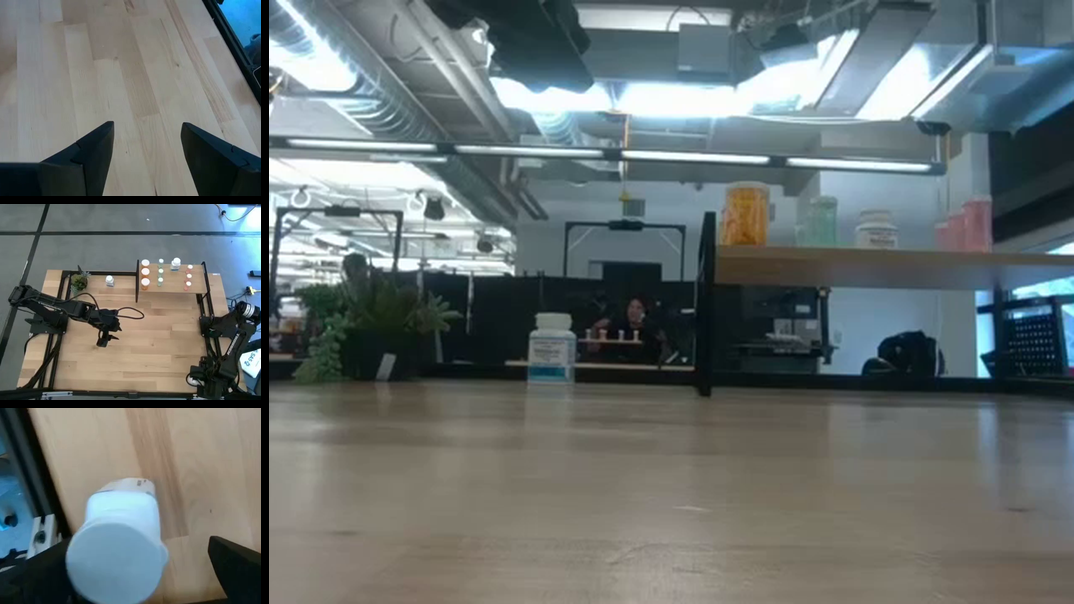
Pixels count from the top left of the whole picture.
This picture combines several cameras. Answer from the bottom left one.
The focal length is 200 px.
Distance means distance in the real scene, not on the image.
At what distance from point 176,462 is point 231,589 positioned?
89 millimetres

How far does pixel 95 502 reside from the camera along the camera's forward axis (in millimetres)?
94

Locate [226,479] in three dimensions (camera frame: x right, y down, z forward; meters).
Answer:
(0.069, -0.019, 0.144)

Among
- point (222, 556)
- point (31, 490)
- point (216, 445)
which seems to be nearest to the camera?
point (222, 556)

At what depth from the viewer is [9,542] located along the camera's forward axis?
3.648 ft

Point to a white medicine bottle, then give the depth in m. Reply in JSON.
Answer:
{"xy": [118, 546], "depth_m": 0.073}

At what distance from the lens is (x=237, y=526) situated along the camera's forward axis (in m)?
0.152

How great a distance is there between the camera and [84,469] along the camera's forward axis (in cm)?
15.5

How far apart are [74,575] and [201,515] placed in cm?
10.9

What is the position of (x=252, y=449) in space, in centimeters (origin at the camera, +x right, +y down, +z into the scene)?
(8.4, -3.9, 13.6)

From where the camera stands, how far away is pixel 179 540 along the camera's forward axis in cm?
16.1

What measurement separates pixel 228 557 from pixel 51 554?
0.261ft

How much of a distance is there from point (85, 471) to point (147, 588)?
0.107 m

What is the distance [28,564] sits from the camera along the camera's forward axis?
70mm

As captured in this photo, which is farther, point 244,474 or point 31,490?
point 31,490

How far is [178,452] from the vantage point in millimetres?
143

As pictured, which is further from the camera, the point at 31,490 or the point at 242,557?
the point at 31,490

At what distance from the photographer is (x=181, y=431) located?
13.9 centimetres
